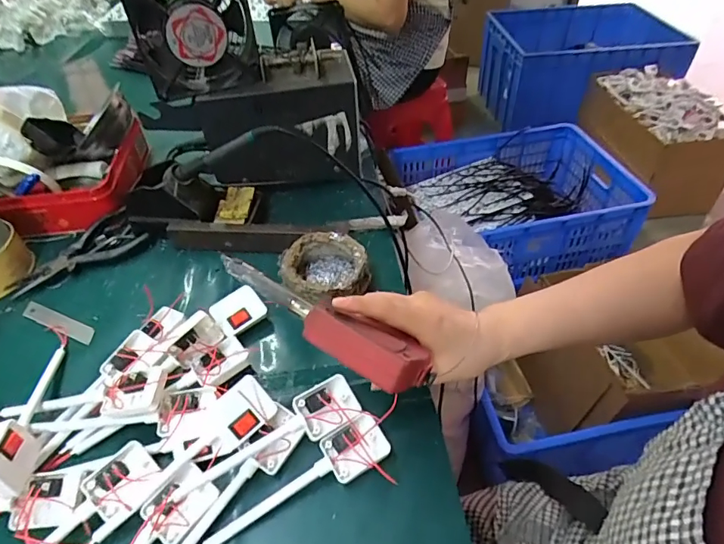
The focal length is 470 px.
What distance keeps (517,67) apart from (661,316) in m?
1.68

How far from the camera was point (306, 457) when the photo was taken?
0.37m

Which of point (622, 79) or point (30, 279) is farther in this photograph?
point (622, 79)

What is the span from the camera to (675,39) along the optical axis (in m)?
1.67

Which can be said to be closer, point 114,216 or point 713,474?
point 713,474

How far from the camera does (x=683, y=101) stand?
1489 millimetres

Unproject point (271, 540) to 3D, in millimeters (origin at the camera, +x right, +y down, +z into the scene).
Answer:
(-65, 193, 336)

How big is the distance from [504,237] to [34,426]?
3.077 ft

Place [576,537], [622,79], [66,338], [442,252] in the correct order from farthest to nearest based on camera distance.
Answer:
[622,79] → [442,252] → [66,338] → [576,537]

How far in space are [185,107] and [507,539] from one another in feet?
1.79

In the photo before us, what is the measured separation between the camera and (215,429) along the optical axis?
0.36 m

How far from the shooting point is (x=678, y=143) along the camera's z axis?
1.42 meters

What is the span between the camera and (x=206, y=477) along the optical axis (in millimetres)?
347

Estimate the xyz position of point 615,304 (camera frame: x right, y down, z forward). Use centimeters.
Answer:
(22.0, 2.8, 40.5)

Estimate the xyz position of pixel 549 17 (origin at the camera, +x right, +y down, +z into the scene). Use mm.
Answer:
(792, -1071, 1974)

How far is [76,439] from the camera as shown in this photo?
38.2 centimetres

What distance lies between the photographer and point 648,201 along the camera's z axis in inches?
43.78

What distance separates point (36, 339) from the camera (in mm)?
469

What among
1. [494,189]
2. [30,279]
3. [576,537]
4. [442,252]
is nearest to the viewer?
[576,537]

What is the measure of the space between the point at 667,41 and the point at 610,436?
1519 mm

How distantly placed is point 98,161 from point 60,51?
734 mm

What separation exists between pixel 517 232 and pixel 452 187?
0.905 feet

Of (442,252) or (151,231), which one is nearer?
(151,231)
